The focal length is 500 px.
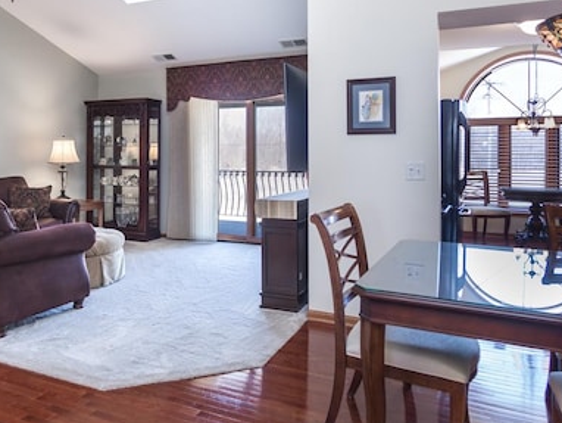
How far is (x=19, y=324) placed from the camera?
3.55 metres

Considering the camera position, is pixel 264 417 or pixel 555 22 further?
pixel 264 417

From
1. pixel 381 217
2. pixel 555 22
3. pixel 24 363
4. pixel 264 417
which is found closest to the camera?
pixel 555 22

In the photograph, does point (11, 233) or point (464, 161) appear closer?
point (11, 233)

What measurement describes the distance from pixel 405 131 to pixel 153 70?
464cm

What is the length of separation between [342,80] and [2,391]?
2.87m

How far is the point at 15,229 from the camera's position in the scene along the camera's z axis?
10.9 ft

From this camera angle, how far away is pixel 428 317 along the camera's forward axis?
1.81 m

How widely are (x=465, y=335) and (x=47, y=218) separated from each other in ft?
15.9

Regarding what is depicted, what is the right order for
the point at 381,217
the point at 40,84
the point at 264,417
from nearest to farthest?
the point at 264,417 → the point at 381,217 → the point at 40,84

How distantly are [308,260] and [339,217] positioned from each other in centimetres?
159

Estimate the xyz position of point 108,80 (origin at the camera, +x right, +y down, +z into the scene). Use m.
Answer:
(-2.67, -2.02, 7.32)

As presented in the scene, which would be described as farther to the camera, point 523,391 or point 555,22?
point 523,391

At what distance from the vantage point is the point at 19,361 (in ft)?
9.71

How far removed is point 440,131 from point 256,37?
10.3 ft

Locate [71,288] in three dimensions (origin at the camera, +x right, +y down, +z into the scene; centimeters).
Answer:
(-163, 59, 380)

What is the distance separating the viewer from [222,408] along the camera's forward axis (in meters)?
2.54

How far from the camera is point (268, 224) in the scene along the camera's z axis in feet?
13.2

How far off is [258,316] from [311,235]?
74 centimetres

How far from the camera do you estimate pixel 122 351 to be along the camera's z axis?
315cm

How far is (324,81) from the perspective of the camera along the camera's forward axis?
3.64 meters

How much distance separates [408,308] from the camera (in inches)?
71.9

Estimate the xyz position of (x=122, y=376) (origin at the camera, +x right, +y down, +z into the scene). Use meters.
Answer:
(-0.89, 0.91, 2.82)
